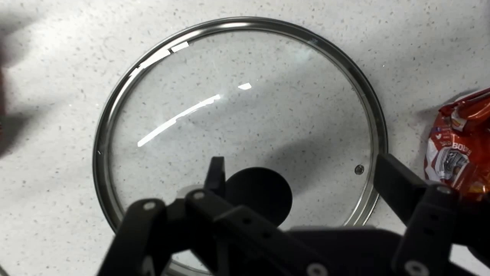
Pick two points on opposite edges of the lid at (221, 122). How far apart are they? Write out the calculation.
True size ≈ 26.9 cm
Edge pixels: (99, 122), (384, 123)
Size in the image = √((384 − 99)² + (123 − 122)²) = 285 px
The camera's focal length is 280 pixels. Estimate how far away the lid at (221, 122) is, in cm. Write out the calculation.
Depth = focal length × true size ÷ size in the image = 280 × 26.9 ÷ 285 = 26.4 cm
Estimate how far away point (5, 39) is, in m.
0.23
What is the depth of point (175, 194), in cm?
27.8
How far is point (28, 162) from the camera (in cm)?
25.5
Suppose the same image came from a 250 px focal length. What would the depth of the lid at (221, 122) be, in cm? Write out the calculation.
Depth = focal length × true size ÷ size in the image = 250 × 26.9 ÷ 285 = 23.6 cm
